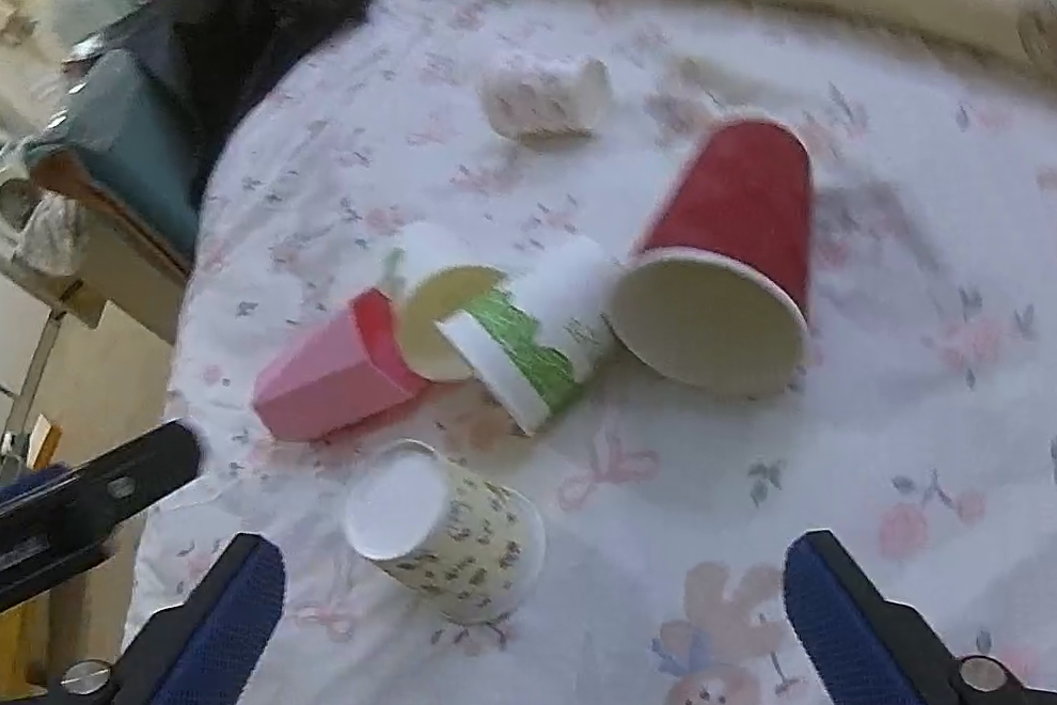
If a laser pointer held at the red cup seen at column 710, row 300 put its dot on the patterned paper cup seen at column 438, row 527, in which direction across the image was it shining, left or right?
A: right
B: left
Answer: B
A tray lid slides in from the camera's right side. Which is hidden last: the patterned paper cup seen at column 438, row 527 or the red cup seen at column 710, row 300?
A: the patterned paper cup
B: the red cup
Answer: A
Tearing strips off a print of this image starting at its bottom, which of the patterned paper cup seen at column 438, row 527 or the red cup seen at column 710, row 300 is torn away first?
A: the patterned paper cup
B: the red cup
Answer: A
